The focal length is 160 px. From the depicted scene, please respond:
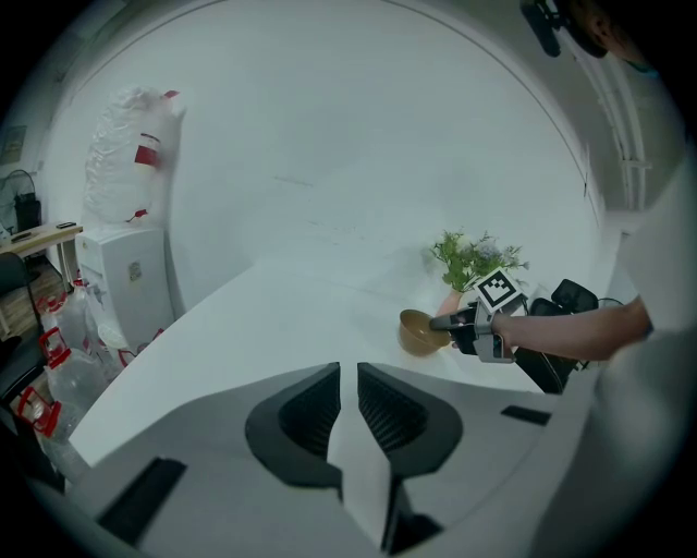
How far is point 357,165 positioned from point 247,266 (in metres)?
0.509

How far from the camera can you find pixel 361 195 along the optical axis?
48.9cm

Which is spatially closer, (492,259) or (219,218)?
(492,259)

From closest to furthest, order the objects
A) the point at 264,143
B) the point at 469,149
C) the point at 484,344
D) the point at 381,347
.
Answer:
the point at 484,344, the point at 381,347, the point at 264,143, the point at 469,149

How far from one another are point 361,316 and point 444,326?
209 mm

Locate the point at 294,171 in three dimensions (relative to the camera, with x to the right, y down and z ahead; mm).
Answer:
(-167, -343, 445)

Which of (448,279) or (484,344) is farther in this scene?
(448,279)

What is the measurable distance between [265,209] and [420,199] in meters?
0.523

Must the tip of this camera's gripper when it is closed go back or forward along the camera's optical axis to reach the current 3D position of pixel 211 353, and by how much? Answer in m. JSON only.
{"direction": "forward", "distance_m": 0.088}

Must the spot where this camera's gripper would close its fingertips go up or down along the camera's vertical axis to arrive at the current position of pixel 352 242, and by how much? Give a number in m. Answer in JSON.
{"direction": "up", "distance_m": 0.183}

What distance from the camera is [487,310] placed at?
22.9 centimetres

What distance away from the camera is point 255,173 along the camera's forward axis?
0.434m

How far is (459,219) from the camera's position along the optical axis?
1.758 ft

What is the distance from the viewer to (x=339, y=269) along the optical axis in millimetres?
573

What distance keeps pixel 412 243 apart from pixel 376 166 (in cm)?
28.9

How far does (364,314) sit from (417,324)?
147 millimetres

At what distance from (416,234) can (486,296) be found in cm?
36.6

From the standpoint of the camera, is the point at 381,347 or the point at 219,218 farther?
the point at 219,218

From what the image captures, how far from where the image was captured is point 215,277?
0.541 m

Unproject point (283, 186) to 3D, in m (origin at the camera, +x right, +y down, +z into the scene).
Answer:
(-0.203, -0.299, 0.460)

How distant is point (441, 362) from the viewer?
33.1 centimetres

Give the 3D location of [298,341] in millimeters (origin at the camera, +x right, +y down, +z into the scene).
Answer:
(-91, 113, 289)

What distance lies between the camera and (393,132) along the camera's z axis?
1.369 ft

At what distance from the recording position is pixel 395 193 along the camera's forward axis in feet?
1.616

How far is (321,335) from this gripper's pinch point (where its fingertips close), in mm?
230

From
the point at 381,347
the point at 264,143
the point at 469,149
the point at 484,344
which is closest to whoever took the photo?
the point at 484,344

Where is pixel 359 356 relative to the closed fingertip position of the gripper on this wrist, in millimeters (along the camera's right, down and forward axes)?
(15, 91, 186)
